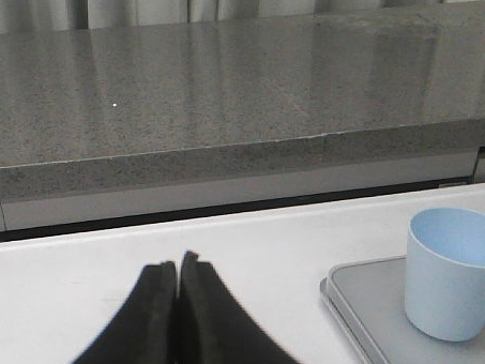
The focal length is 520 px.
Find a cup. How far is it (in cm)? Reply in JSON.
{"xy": [461, 253], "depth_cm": 41.3}
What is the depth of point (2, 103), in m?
0.733
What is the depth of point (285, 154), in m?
0.607
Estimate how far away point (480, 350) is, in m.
0.398
